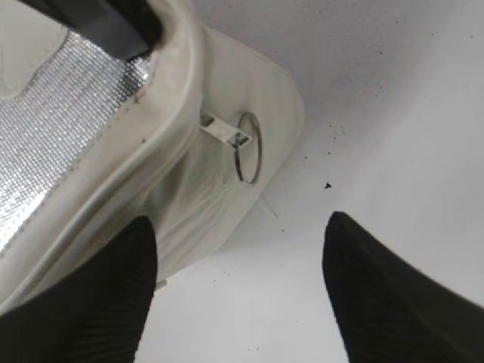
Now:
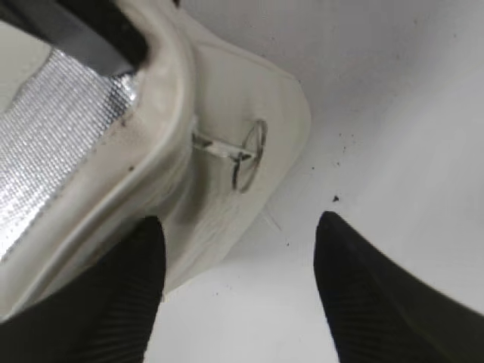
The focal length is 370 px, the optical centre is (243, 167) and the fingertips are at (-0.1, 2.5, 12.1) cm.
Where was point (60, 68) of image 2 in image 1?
[75, 53]
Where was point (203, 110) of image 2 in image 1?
[208, 91]
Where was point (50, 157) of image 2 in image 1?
[66, 134]
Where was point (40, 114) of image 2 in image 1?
[55, 96]
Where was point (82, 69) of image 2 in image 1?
[96, 54]
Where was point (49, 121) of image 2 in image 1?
[65, 101]
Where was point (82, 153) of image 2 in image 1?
[97, 129]
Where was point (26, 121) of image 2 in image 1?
[42, 102]
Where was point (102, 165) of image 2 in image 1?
[116, 139]
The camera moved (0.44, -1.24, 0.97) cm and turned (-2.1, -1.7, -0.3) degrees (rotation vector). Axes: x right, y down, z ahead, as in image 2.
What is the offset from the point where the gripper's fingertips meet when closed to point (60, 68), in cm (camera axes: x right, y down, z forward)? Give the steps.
In image 1: (75, 53)
Lens distortion: small
With the camera's turn undone = (75, 53) rotated by (2.1, 1.7, 0.3) degrees = (87, 39)
Parallax in y = 39 - 68 = -29 px
Pixels from centre = 39 - 167 = -128 px
Depth = (focal length * move down - pixels from centre * move ahead) / parallax = (370 * (-1.24) - (-128) * 0.97) / (-29) = (-458.8 - (-124.16)) / (-29) = -334.64 / (-29) = 11.5 cm
Right of the camera = (x - centre x) * depth / focal length = (60 - 243) * 11.5 / 370 = -5.7 cm
Down from the camera = (y - centre y) * depth / focal length = (68 - 167) * 11.5 / 370 = -3.1 cm
From the fingertips = (right, down, depth) - fingertips = (-5.7, -3.1, 11.5) - (-0.1, 2.5, 12.1) = (-5.6, -5.6, -0.6) cm
Would the fingertips close on that exact spot? no
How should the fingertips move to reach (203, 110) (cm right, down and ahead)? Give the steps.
In image 1: (208, 91)
Lens distortion: small
With the camera's turn undone = (208, 91) rotated by (2.1, 1.7, 0.3) degrees = (219, 77)
Parallax in y = 77 - 110 = -33 px
Pixels from centre = 77 - 167 = -90 px
Depth = (focal length * move down - pixels from centre * move ahead) / parallax = (370 * (-1.24) - (-90) * 0.97) / (-33) = (-458.8 - (-87.3)) / (-33) = -371.5 / (-33) = 11.3 cm
Right of the camera = (x - centre x) * depth / focal length = (203 - 243) * 11.3 / 370 = -1.2 cm
Down from the camera = (y - centre y) * depth / focal length = (110 - 167) * 11.3 / 370 = -1.7 cm
From the fingertips = (right, down, depth) - fingertips = (-1.2, -1.7, 11.3) - (-0.1, 2.5, 12.1) = (-1.1, -4.2, -0.8) cm
Would the fingertips close on that exact spot? no
